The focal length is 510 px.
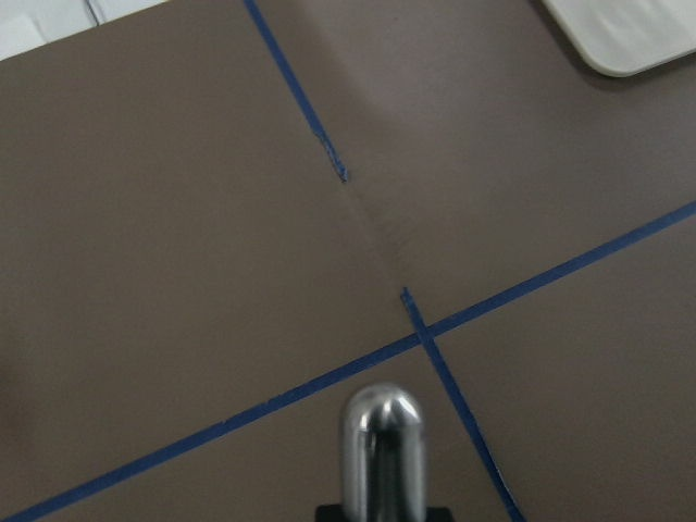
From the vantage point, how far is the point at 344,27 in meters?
0.484

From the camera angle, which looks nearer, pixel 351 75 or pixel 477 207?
pixel 477 207

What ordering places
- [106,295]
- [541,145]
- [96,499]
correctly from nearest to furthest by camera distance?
1. [96,499]
2. [106,295]
3. [541,145]

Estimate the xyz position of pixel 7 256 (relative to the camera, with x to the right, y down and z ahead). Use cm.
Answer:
(-28.2, -0.6, 41.7)

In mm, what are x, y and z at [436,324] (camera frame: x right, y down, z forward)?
(69, 48, 400)

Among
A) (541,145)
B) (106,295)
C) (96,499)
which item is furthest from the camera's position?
(541,145)

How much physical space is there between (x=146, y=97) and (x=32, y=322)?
0.218m

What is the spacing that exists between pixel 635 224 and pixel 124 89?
466mm

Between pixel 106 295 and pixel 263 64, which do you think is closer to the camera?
pixel 106 295

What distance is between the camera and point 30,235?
1.383ft

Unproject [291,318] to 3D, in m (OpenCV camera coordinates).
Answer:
(-0.045, 0.043, 0.401)

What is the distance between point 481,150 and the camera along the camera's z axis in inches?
17.52

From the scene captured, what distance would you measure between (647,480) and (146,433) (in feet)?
1.212

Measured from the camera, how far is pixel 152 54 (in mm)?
475

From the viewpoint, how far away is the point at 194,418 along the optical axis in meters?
0.379

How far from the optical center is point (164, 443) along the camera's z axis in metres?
0.374

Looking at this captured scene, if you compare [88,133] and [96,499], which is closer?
[96,499]

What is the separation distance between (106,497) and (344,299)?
22.5cm

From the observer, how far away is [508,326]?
399 millimetres

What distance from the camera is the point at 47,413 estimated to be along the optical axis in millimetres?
380

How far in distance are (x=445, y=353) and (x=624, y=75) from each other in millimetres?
310

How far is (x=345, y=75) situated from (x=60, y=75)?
265 mm

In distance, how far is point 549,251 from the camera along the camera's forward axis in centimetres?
41.7
